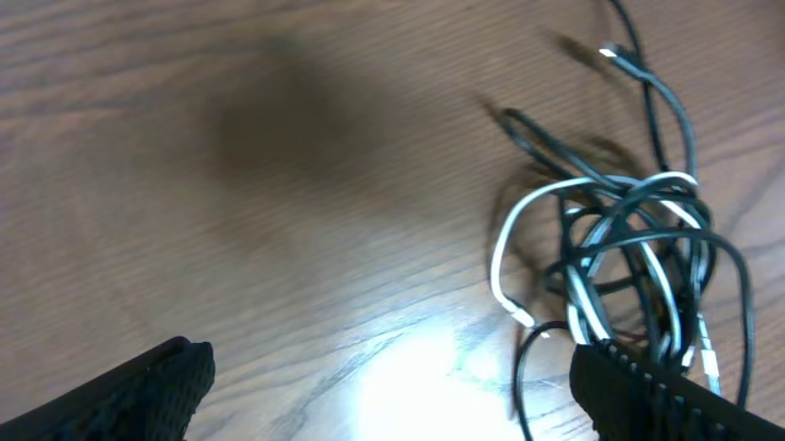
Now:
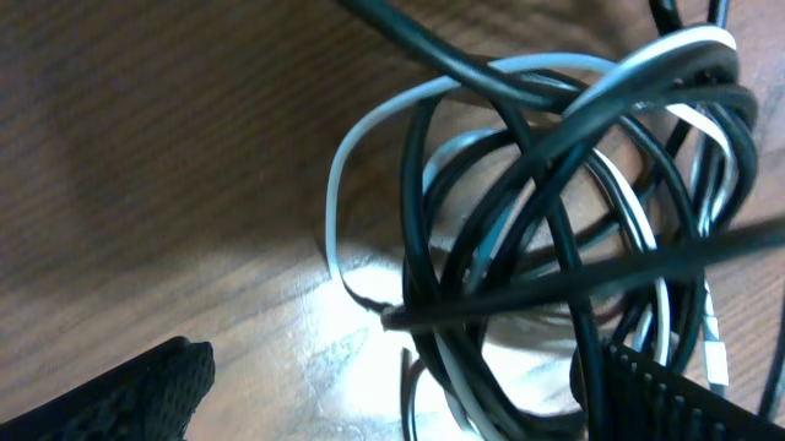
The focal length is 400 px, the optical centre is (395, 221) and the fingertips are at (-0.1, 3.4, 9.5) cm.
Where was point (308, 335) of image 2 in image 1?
[468, 311]
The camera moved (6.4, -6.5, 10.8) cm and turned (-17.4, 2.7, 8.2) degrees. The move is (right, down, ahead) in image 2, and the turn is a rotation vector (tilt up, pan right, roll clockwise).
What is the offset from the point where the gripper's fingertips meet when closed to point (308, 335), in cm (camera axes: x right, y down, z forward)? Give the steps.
Same point in image 1: (468, 311)
Lens distortion: small
Without the rotation = (468, 311) rotated by (17.4, -2.7, -8.2) degrees = (451, 178)
Shift in y = 178 − 335 = -157 px
Pixels from centre = 178 − 221 = -43 px
Depth = (focal length × move down − pixels from centre × move ahead) / shift = (400 × (-6.5) − (-43) × 10.8) / (-157) = (-2600 − (-464.4)) / (-157) = -2135.6 / (-157) = 13.6 cm
Right of the camera = (x − centre x) × depth / focal length = (308 − 395) × 13.6 / 400 = -3.0 cm
Down from the camera = (y − centre y) × depth / focal length = (335 − 221) × 13.6 / 400 = 3.9 cm
From the fingertips = (right, down, depth) − fingertips = (-3.0, 3.9, 13.6) − (-0.1, 3.4, 9.5) = (-2.9, 0.5, 4.1) cm
Would the fingertips close on that exact spot? no
